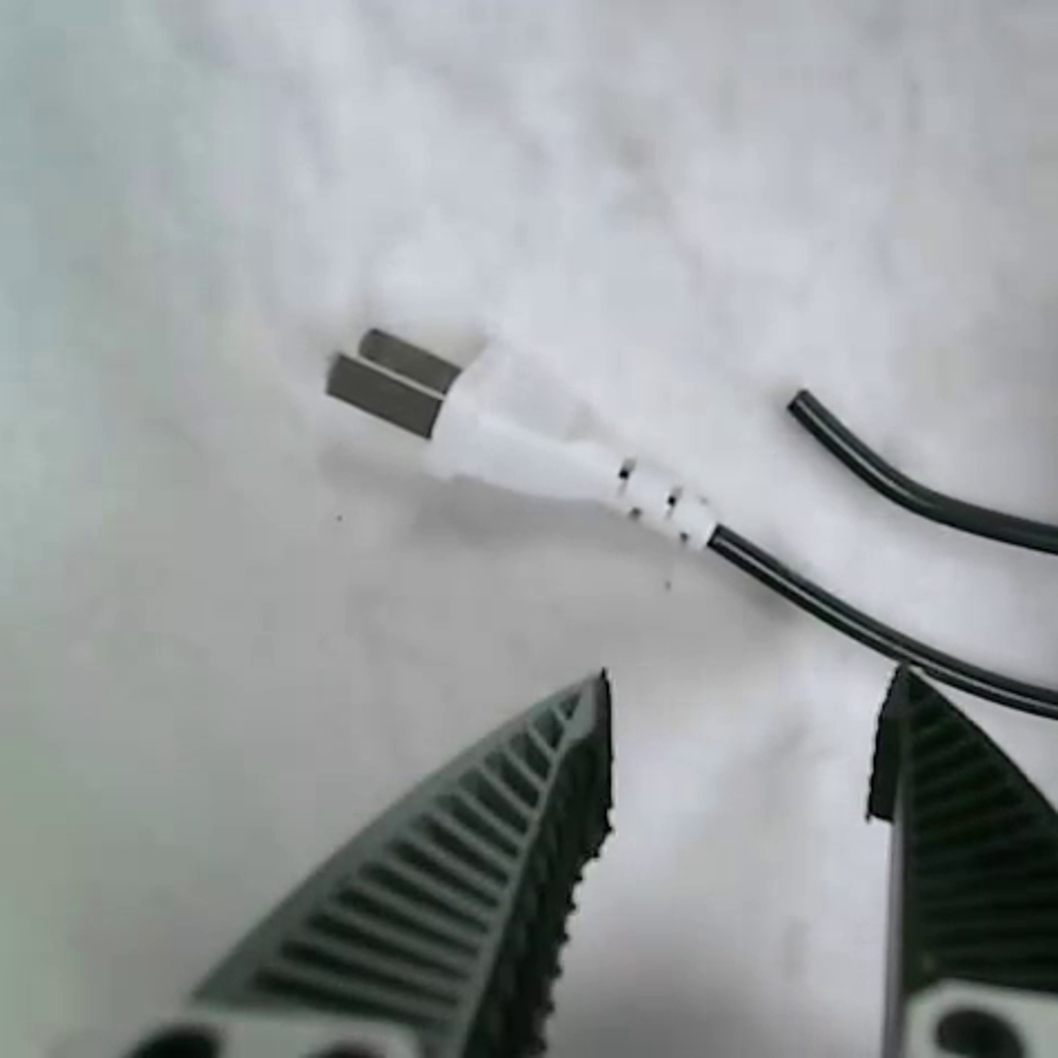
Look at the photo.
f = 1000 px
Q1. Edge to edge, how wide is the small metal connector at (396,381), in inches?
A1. The small metal connector at (396,381): about 0.6 inches.

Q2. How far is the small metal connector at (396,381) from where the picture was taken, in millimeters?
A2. Maybe 128 millimeters.

